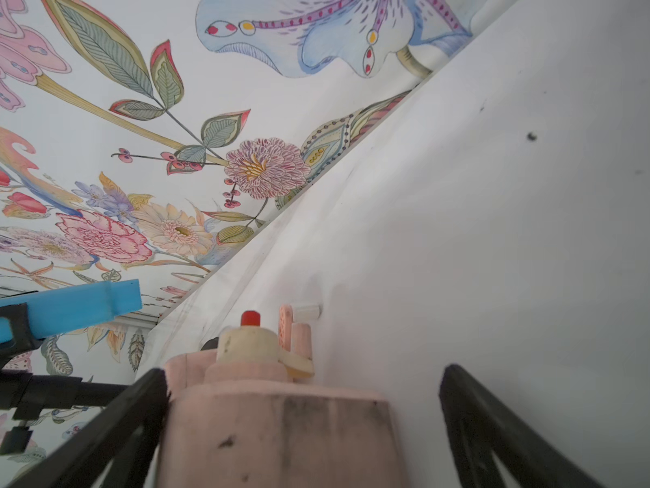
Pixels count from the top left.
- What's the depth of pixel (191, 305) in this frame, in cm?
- 43.7 centimeters
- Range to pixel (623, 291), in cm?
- 8.3 centimeters
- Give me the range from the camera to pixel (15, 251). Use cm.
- 42.5 centimeters
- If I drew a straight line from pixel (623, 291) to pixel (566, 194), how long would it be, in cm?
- 3.2 centimeters
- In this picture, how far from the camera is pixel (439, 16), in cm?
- 16.6 centimeters
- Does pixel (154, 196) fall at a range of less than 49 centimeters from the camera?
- yes
